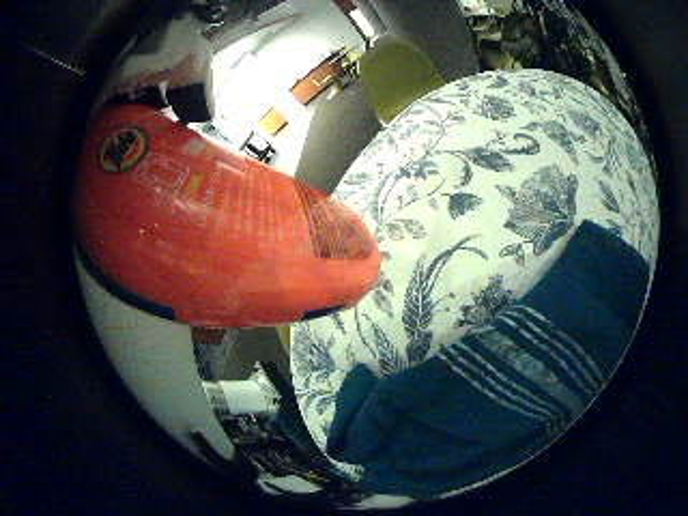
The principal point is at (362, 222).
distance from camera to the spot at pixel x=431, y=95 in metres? 0.278 m
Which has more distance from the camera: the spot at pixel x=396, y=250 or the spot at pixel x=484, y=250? the spot at pixel x=396, y=250
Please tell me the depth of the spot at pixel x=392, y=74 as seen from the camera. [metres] 0.649 m
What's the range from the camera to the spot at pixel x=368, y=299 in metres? 0.174 m
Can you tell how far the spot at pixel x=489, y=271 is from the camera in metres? 0.123 m
